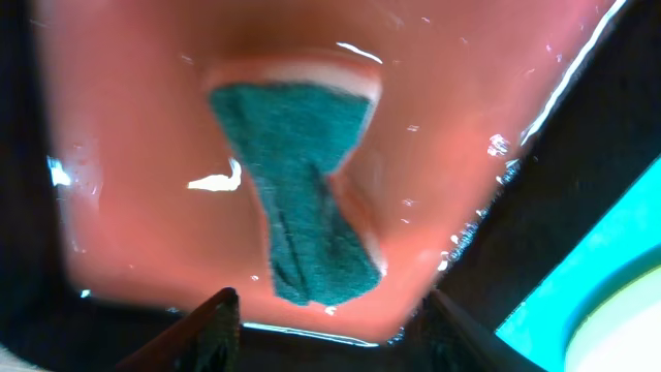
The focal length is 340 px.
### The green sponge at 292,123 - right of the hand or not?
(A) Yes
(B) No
(B) No

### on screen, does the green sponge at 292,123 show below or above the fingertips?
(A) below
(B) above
(B) above

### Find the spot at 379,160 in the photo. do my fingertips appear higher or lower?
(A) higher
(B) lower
(B) lower

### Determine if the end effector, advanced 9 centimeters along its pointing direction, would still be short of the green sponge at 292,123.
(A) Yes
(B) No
(B) No

